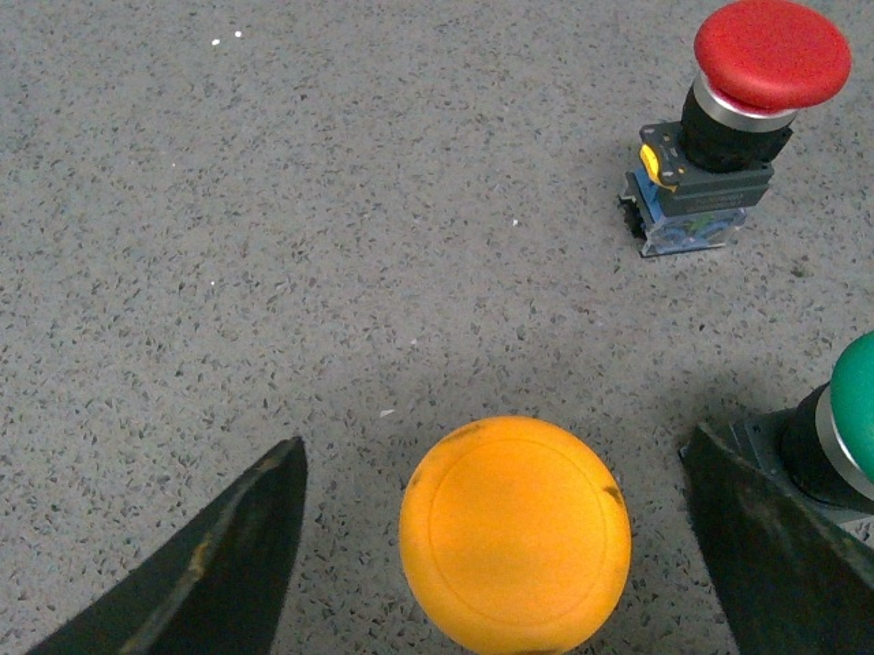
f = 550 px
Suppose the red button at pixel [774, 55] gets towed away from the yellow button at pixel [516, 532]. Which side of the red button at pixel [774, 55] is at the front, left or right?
Right.

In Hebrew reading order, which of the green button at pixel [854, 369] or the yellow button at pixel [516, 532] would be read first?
The green button.

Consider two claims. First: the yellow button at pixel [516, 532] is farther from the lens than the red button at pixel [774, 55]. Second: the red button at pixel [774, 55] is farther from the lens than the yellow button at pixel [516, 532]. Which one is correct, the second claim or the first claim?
The second claim.

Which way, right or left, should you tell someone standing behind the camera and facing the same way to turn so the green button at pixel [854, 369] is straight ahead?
Right.

